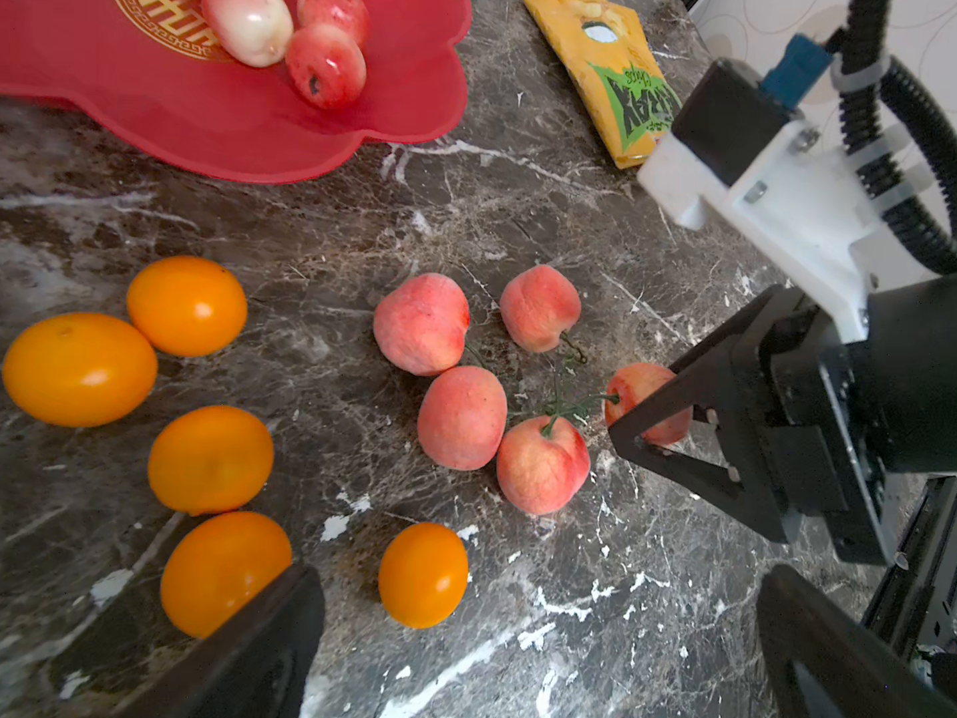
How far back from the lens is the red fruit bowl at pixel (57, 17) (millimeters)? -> Approximately 181 millimeters.
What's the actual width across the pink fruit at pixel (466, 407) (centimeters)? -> Approximately 3.5 centimeters.
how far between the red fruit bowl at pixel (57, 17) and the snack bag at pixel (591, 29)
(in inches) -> Approximately 13.9 inches.
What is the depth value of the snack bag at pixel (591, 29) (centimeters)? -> Approximately 39.8 centimeters.
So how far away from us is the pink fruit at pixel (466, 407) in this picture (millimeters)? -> Approximately 180 millimeters.
